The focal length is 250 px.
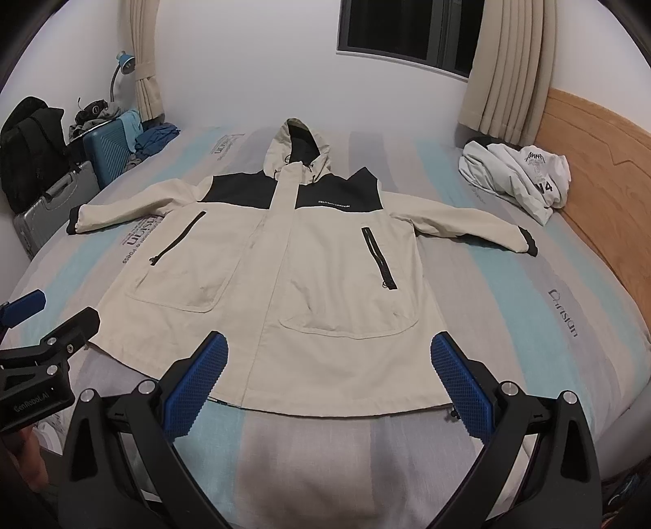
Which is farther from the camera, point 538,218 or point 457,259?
point 538,218

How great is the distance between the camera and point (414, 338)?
32.1 cm

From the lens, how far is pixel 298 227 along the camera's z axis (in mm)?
508

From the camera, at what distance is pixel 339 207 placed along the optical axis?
0.582 meters

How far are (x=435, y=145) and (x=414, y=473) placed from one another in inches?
48.07

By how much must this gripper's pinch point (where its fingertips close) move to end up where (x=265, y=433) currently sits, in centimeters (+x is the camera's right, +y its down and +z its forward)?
(-7.4, 14.7, 9.6)

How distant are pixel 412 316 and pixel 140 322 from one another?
410 millimetres

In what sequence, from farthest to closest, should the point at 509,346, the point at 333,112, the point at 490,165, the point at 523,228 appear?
the point at 333,112
the point at 490,165
the point at 523,228
the point at 509,346

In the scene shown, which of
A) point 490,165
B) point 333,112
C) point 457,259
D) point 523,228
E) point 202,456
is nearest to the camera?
point 202,456

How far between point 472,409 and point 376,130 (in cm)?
123.4

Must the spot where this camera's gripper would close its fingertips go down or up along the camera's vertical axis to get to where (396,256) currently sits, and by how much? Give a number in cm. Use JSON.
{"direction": "up", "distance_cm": 5.3}

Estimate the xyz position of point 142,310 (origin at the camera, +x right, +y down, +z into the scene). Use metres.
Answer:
(-0.295, 0.070, 0.308)

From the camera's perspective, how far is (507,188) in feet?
2.463

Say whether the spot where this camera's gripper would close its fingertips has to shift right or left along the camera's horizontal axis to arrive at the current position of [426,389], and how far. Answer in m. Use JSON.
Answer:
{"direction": "right", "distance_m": 0.114}

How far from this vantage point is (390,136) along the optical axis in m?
1.031

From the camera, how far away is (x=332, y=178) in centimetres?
68.1

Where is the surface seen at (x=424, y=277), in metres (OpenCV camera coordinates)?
(0.156, 0.020, 0.405)

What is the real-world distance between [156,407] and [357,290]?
1.132ft

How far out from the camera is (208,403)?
23.9 cm

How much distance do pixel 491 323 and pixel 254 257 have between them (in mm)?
423

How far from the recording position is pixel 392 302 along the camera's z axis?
1.217 feet

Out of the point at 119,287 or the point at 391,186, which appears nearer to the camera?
the point at 119,287

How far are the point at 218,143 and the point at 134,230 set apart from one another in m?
0.604

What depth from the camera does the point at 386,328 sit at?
0.336 meters

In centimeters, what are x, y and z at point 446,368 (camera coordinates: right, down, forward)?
(4.8, 4.3, 9.2)

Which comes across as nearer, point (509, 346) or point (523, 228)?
point (509, 346)

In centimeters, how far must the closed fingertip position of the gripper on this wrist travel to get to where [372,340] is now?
21.0
